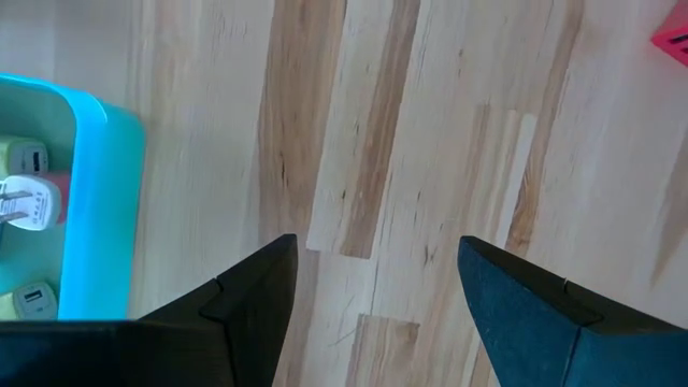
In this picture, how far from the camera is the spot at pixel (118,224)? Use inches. around 8 in
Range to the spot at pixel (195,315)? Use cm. around 6 cm
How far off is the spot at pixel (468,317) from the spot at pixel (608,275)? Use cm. around 10 cm
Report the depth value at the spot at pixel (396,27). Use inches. around 8 in
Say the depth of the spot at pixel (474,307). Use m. around 0.09 m
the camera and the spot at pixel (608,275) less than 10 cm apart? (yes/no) no
